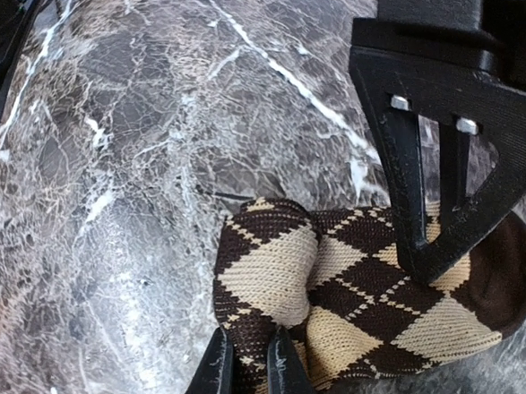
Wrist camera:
the brown-and-beige diamond-knit sock near <297, 248> forward distance from tips along the approach axis:
1 centimetre
TCP correction for the brown-and-beige diamond-knit sock near <297, 248>:
right: 1 centimetre and up: 3 centimetres
